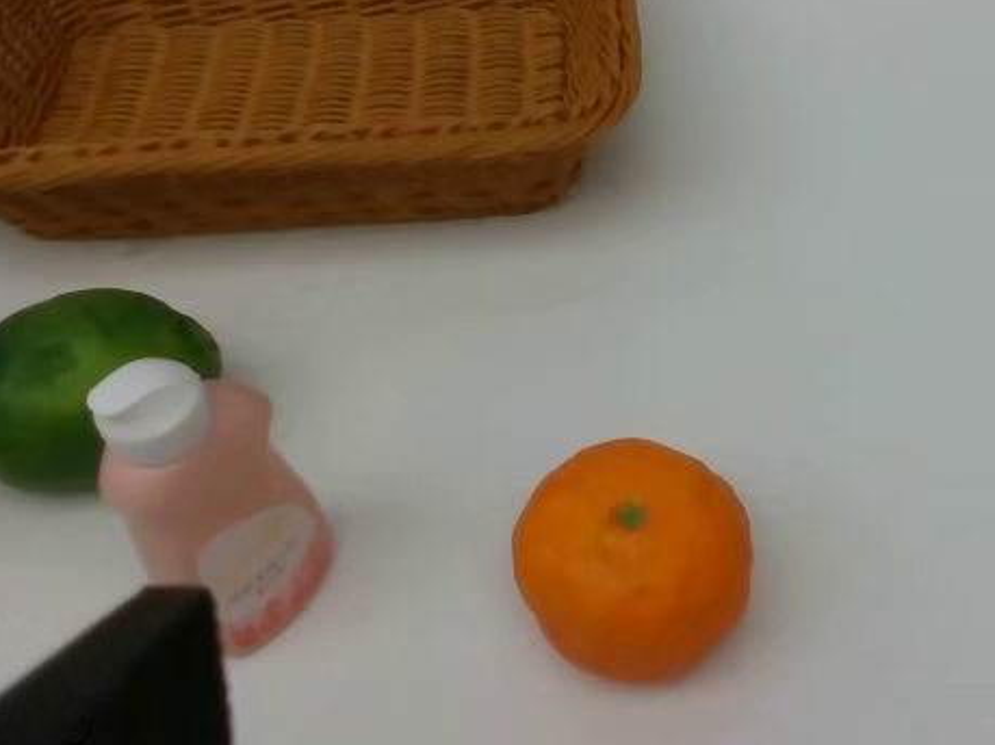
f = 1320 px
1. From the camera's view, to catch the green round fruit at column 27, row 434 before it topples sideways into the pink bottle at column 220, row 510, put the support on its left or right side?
right
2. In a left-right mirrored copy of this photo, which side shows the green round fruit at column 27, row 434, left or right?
right
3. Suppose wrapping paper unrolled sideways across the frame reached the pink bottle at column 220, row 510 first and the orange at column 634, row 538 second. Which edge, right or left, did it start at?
left
